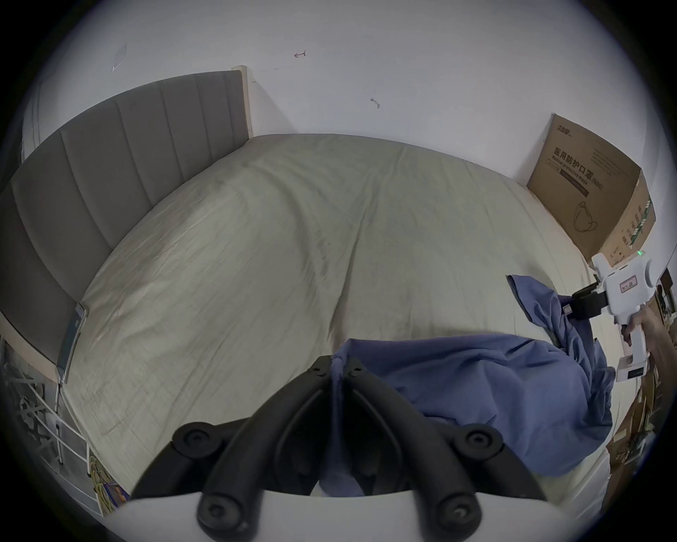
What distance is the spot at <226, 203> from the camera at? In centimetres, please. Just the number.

35.8

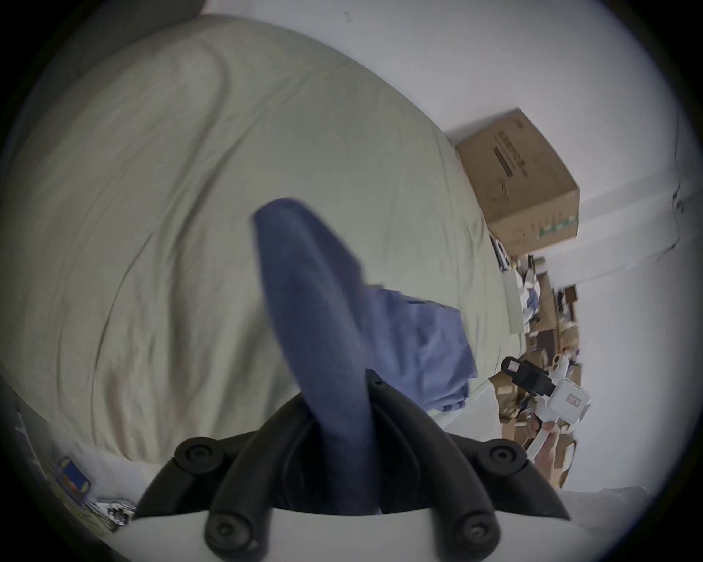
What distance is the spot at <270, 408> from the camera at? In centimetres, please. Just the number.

16.1

